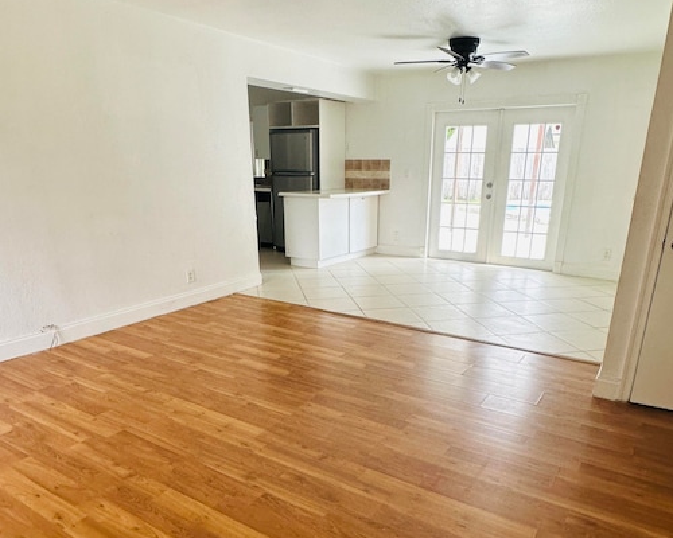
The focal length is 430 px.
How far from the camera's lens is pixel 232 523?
1566 mm

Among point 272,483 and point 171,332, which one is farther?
point 171,332

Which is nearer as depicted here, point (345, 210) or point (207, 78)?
point (207, 78)

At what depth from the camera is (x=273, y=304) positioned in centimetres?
396

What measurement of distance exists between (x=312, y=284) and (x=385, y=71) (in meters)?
2.91

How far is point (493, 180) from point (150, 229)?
12.8 feet

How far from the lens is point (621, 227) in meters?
4.54

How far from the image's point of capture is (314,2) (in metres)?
2.94

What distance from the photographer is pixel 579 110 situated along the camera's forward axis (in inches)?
178

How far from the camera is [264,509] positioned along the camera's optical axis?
163cm

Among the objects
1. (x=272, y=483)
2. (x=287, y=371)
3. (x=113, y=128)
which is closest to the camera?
(x=272, y=483)

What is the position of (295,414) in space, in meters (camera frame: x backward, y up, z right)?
(-2.23, -0.74, -0.21)

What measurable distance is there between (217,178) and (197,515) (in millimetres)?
2997

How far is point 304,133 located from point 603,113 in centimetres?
349

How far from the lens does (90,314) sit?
10.7 ft

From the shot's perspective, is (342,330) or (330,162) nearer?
(342,330)

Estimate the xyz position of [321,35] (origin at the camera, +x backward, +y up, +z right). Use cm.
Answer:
(-377, 205, -13)

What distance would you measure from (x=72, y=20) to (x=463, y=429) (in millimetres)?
3423

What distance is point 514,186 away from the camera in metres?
5.13

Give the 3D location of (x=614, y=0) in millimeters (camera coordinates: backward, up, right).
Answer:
(-2760, 1780, 1843)

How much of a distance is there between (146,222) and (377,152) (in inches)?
134

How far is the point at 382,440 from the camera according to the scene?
2010mm

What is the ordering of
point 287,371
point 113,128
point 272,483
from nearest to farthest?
point 272,483 < point 287,371 < point 113,128
